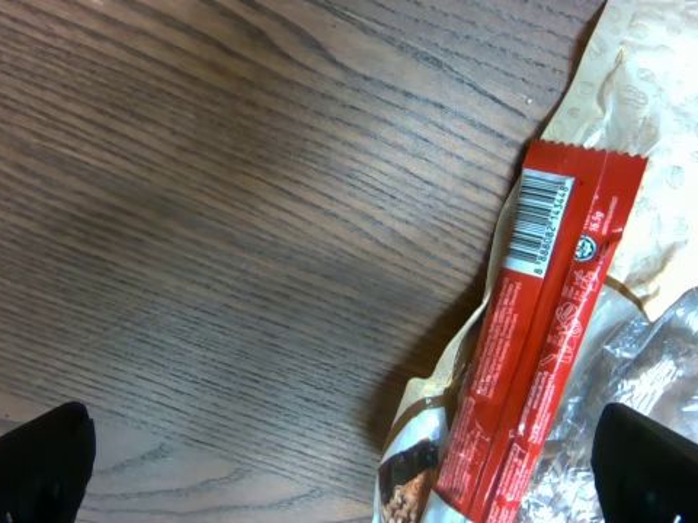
Point [261, 51] — depth? Write numbers in words. Fifteen centimetres.
Point [115, 86] — depth? Write numbers in words. Fourteen centimetres.
Point [631, 371] — depth? Write numbers in words. Sixteen centimetres.
Point [410, 71] — depth? Write numbers in words. Fifteen centimetres.
